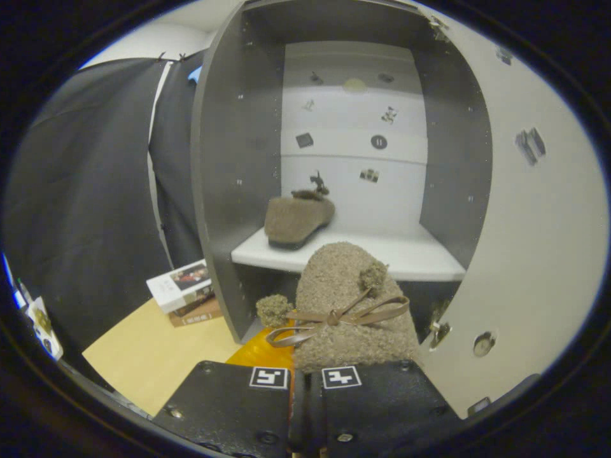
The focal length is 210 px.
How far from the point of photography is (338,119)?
0.41 m

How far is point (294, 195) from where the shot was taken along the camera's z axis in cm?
38.2

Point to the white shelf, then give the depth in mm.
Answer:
[424,257], 285 mm

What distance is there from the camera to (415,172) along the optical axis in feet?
1.38

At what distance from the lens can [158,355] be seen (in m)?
0.33

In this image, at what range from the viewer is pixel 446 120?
0.27 meters

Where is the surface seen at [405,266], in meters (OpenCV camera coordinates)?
(0.141, 0.059, 0.266)

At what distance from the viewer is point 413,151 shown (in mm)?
402

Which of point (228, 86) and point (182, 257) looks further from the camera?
point (182, 257)

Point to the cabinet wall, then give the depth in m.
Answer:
(230, 159), 0.267 m

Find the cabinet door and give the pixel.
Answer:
(532, 254)

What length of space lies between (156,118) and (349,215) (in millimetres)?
1111

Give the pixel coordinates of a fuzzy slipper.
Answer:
(351, 305)

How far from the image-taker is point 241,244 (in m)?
0.32

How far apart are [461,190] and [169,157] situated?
42.84 inches

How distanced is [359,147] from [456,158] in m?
0.22

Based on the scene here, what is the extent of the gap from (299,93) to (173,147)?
0.71 m

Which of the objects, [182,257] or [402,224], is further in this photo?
[182,257]

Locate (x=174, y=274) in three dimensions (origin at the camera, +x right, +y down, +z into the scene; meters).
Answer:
(-0.414, 0.160, 0.549)

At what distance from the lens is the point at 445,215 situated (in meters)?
0.32

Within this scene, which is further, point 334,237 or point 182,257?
point 182,257
